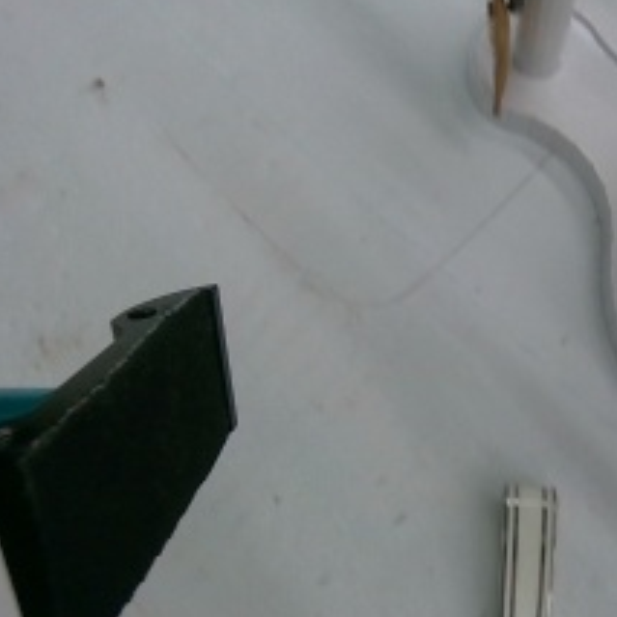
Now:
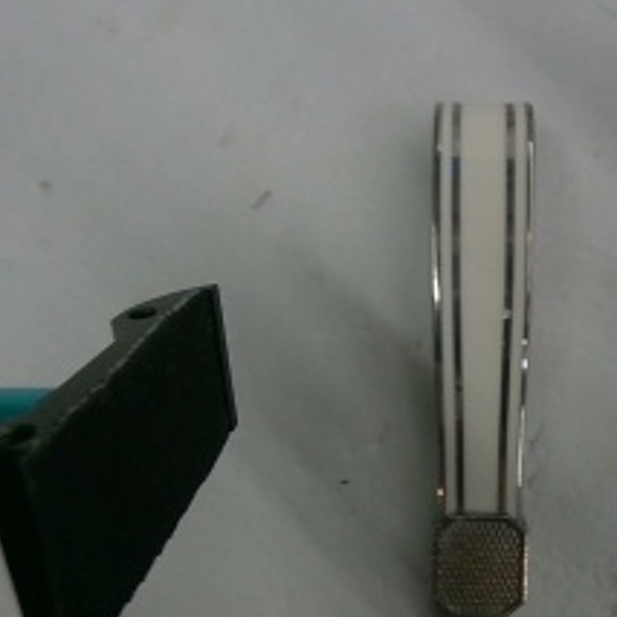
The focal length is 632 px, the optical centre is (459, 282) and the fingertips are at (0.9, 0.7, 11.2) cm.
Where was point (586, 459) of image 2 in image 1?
out of view
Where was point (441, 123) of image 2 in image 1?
[508, 490]
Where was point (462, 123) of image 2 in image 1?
[519, 492]
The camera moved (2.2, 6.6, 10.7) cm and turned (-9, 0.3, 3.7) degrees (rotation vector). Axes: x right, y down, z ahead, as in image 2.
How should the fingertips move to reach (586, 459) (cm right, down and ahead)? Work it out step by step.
In image 1: out of view, so can't triangulate
Depth by eye ≈ 11.7 cm
Right of the camera = (x − centre x) × depth / focal length = (586 − 459) × 11.7 / 632 = 2.4 cm
Down from the camera = (y − centre y) × depth / focal length = (459 − 282) × 11.7 / 632 = 3.3 cm
From the fingertips = (right, down, depth) − fingertips = (2.4, 3.3, 11.7) − (0.9, 0.7, 11.2) = (1.5, 2.6, 0.5) cm
Between the fingers? no
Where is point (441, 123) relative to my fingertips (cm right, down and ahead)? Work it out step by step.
In image 1: (508, 490)
Lens distortion: small
With the camera's turn undone = (508, 490) rotated by (9, -0.3, -3.7) degrees = (513, 381)
Shift in y = 381 − 123 = 258 px
Pixels from centre = 381 − 282 = 99 px
Depth = (focal length × move down − pixels from centre × move ahead) / shift = (632 × 6.6 − 99 × 10.7) / 258 = (4171.2 − 1059.3) / 258 = 3111.9 / 258 = 12.1 cm
Right of the camera = (x − centre x) × depth / focal length = (441 − 459) × 12.1 / 632 = -0.3 cm
Down from the camera = (y − centre y) × depth / focal length = (123 − 282) × 12.1 / 632 = -3.0 cm
From the fingertips = (right, down, depth) − fingertips = (-0.3, -3.0, 12.1) − (0.9, 0.7, 11.2) = (-1.2, -3.7, 0.9) cm
Between the fingers? no
